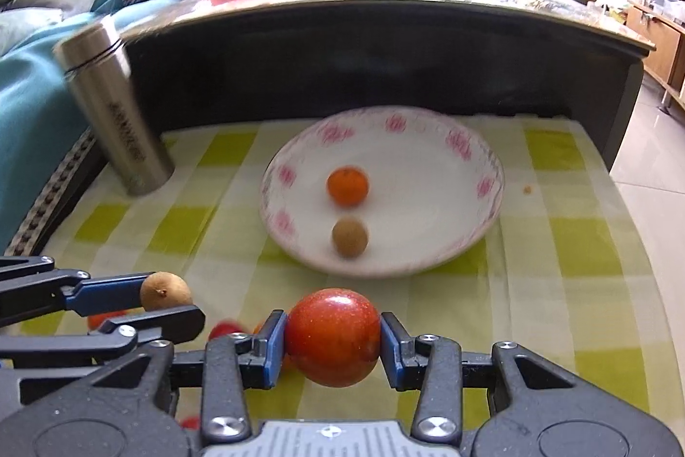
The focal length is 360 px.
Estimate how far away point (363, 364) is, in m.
0.121
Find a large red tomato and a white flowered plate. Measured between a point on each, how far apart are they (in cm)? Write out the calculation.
Large red tomato: at (333, 338), depth ~ 11.8 cm
White flowered plate: at (463, 234), depth ~ 22.6 cm
Offset in the image plane ~ 9.3 cm
Depth offset = 22.6 - 11.8 = 10.8 cm
Straight-line distance = sqrt(offset in the image plane**2 + depth offset**2) = sqrt(9.3**2 + 10.8**2) = 14.3 cm
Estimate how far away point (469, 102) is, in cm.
33.2
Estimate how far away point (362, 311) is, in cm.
12.5
